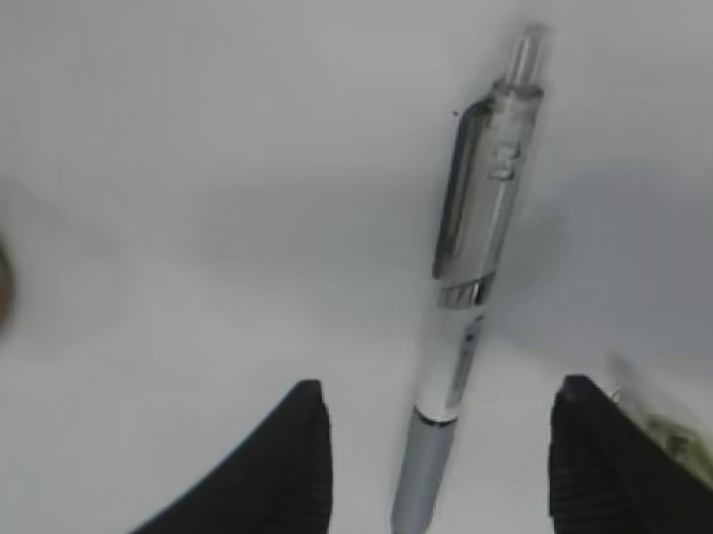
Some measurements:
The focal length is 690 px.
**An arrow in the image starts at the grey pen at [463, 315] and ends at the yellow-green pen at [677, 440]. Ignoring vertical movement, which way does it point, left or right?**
right

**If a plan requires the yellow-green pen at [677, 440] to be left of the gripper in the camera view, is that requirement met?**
no

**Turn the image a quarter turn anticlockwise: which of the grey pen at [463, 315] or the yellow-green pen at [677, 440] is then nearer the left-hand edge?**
the grey pen

